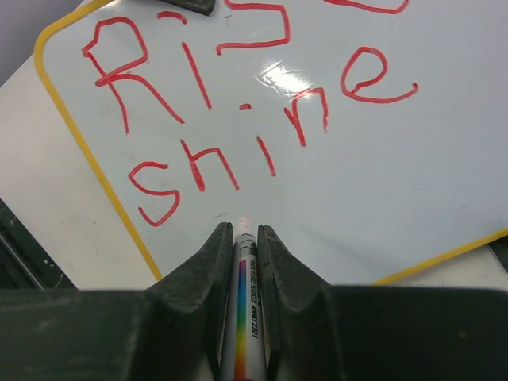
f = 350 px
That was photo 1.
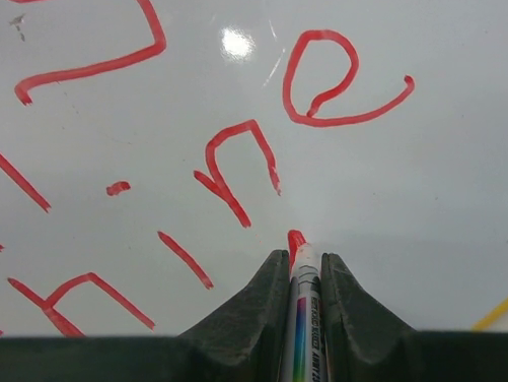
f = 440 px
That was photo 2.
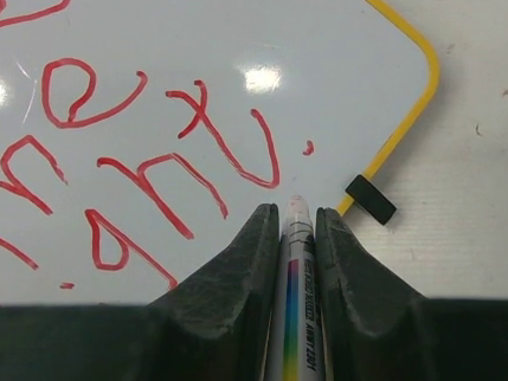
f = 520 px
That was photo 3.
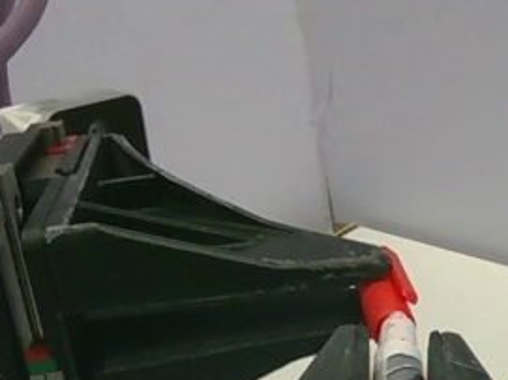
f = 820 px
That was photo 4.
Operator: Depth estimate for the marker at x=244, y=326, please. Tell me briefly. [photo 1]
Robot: 8.6 cm.
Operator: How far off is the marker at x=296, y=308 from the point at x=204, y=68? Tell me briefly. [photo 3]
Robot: 19.7 cm or so.
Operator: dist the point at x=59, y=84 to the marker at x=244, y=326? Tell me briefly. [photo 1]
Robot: About 23.1 cm.
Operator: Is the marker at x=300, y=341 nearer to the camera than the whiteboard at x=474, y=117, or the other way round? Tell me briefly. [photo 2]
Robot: Looks like the marker.
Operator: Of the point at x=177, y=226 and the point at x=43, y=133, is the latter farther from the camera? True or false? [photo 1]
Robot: True
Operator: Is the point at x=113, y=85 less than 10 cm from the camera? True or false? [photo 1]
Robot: False
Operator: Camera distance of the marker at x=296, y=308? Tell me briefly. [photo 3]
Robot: Roughly 10.1 cm from the viewpoint.
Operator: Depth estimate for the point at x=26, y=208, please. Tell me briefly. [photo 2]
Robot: Roughly 16.5 cm from the viewpoint.
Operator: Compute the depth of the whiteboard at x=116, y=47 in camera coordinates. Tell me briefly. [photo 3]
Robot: The depth is 26.9 cm.
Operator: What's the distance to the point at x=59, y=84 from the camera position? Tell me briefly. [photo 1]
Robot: Close to 24.0 cm.
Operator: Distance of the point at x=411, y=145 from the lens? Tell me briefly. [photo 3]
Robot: About 31.3 cm from the camera.
